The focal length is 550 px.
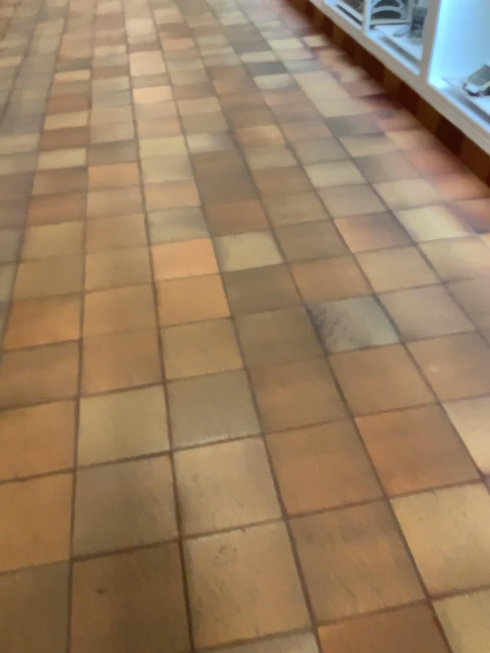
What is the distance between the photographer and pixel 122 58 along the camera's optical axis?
3996mm

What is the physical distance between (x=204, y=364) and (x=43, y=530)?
64cm

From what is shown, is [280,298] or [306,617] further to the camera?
[280,298]

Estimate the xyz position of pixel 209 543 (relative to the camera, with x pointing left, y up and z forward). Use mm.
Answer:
(81, -522, 1280)

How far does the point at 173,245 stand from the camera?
220 centimetres

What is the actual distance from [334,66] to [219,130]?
1228mm

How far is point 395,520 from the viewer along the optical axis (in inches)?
51.2

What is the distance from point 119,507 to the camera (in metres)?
1.36

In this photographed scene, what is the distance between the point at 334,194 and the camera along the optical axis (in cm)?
244

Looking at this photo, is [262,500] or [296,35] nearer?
[262,500]

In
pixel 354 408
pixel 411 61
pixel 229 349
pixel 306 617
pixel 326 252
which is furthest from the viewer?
pixel 411 61

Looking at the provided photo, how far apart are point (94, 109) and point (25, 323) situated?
1909 millimetres

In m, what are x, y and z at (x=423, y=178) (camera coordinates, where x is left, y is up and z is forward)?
(-0.82, 0.64, 2.51)

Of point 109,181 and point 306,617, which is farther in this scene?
point 109,181

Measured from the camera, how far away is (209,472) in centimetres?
142

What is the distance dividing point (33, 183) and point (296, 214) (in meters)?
1.29

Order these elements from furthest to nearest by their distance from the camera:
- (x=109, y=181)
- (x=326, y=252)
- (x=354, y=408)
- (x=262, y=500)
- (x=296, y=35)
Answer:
(x=296, y=35) > (x=109, y=181) > (x=326, y=252) > (x=354, y=408) > (x=262, y=500)

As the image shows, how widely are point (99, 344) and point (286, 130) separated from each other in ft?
5.74

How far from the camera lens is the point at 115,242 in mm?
2225

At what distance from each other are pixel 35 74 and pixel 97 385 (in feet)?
10.1

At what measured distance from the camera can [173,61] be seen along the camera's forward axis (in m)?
3.90

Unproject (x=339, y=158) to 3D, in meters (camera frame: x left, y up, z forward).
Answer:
(-0.47, 0.79, 2.69)

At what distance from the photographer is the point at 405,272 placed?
200 cm
